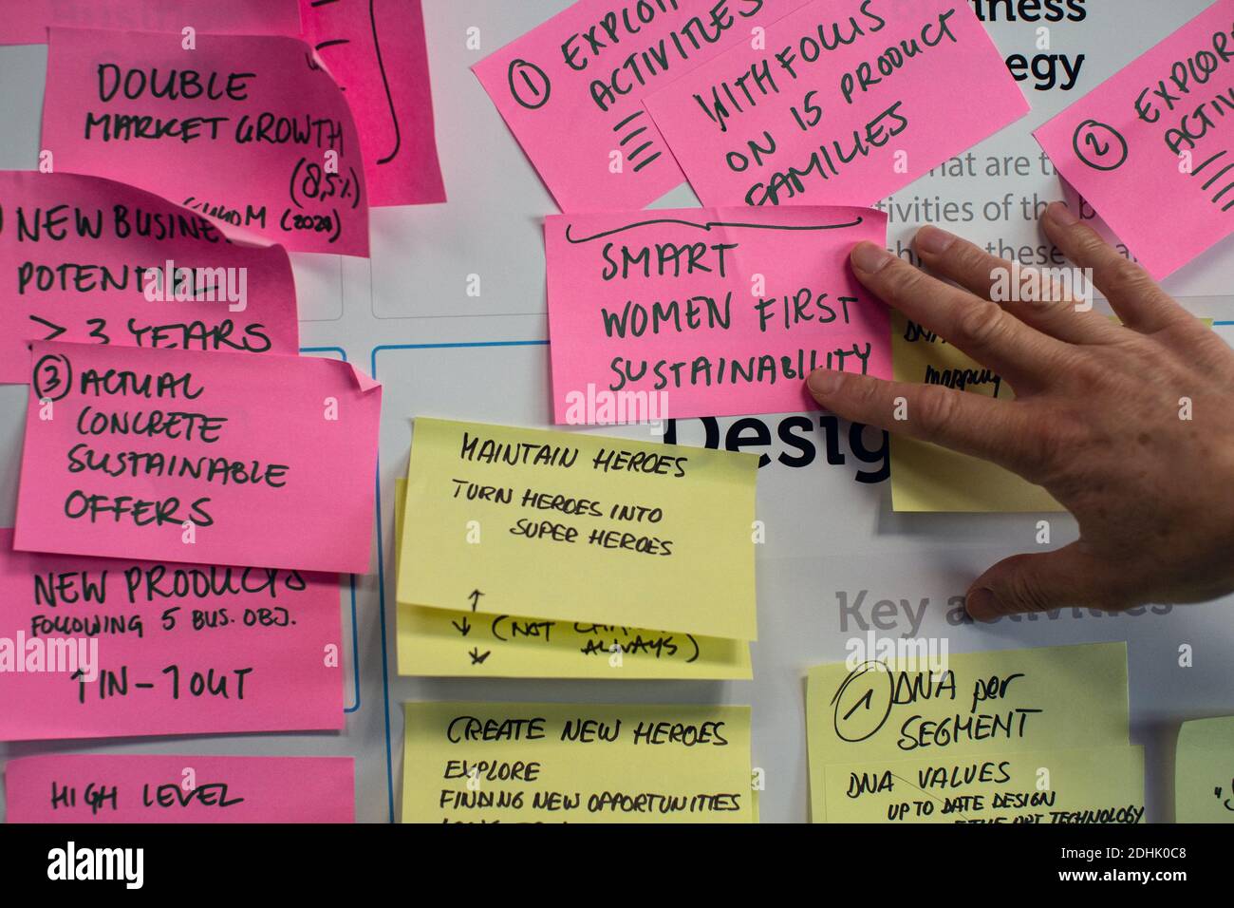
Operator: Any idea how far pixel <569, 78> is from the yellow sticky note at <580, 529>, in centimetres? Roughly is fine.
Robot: Roughly 16 cm.
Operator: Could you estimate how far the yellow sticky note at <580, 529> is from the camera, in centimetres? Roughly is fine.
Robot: About 40 cm from the camera.
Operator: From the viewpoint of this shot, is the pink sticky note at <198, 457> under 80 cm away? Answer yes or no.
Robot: yes
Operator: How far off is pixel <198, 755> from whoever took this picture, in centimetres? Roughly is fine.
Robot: Somewhere near 41 cm.
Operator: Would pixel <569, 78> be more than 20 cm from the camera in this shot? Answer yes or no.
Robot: yes
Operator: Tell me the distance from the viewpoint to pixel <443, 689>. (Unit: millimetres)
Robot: 415 mm, roughly.
